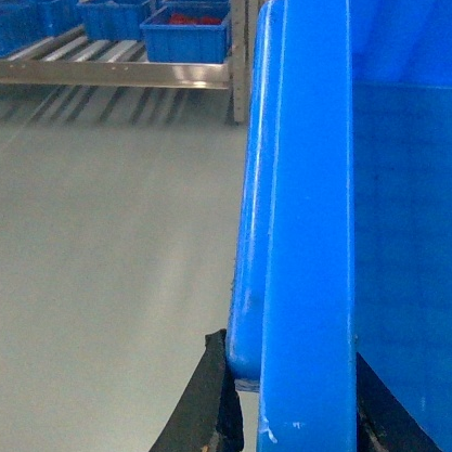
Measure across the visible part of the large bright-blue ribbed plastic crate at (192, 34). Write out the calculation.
Real span ≈ 30.8 cm
Edge pixels: (144, 34), (230, 34)
Span in pixels = 230 - 144 = 86 px
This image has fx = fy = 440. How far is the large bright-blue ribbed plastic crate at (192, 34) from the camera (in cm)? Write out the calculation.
Depth = focal length × real span / span in pixels = 440 × 30.8 / 86 = 157.6 cm
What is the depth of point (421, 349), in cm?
22.8
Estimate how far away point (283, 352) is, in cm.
7.0
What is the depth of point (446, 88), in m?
0.284
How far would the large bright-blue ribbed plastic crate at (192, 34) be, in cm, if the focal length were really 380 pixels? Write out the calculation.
Depth = focal length × real span / span in pixels = 380 × 30.8 / 86 = 136.1 cm
